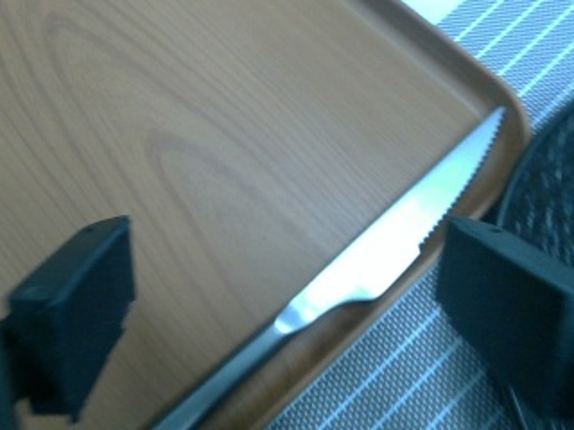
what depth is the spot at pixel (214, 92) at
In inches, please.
6.9 inches
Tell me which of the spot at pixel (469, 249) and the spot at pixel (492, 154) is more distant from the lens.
the spot at pixel (492, 154)
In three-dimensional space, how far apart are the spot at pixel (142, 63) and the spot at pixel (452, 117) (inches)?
5.6 inches
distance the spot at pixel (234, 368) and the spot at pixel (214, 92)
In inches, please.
4.7 inches
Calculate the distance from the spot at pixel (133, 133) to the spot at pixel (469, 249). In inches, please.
5.6 inches
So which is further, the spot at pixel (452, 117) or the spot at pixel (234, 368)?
the spot at pixel (452, 117)
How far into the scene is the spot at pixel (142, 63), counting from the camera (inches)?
7.0 inches
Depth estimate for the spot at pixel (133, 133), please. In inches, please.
6.6 inches
